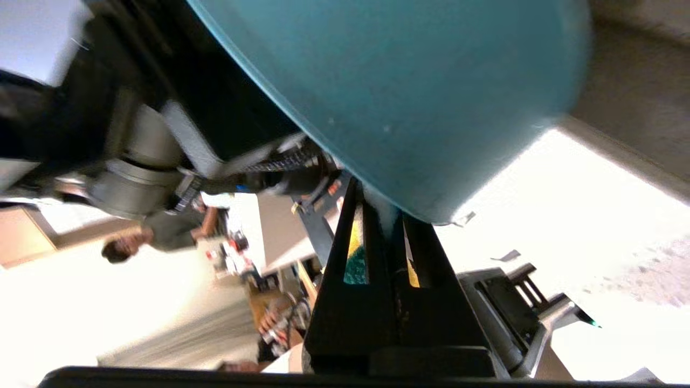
Q1. Is the gap between the camera and the spot at column 477, row 110 smaller than 6cm? (Y/N)
A1. N

Q2. Check: the spot at column 613, row 76 nearer than 16cm to camera? (Y/N)
A2. N

Q3. How much farther into the scene does the spot at column 537, row 246 lie than the spot at column 445, row 298 (centimeters)?
A3. 16.5cm

Q4. Check whether the distance from the camera to the spot at column 81, row 346 is below 200cm. (Y/N)
A4. N

Q5. As seen in the photo, which lies farther from the camera: the spot at column 543, row 181 or the spot at column 73, row 270?
A5. the spot at column 73, row 270

Q6. Let me check the distance from the spot at column 477, row 110 to the spot at column 613, row 76. [centimeters]
A6. 26.6cm

Q7. How far does the spot at column 445, row 298 sit from the spot at column 73, row 270 (centimeters)?
A7. 391.1cm

